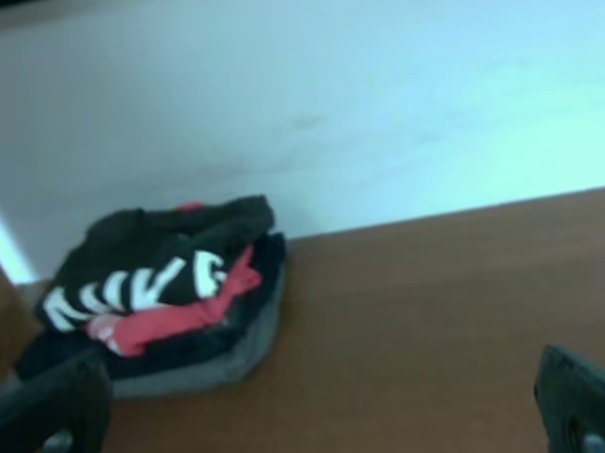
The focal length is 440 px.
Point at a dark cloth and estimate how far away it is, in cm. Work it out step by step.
Pixel: (154, 259)
Edges: (53, 281), (267, 231)
Span in pixels = sqrt((267 - 53)^2 + (281 - 231)^2) = 220 px
Actual span ≈ 24.1 cm
Depth = focal length * actual span / span in pixels = 440 * 24.1 / 220 = 48.2 cm
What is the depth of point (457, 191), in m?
0.630
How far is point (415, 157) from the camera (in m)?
0.610
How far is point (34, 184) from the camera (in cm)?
64.3
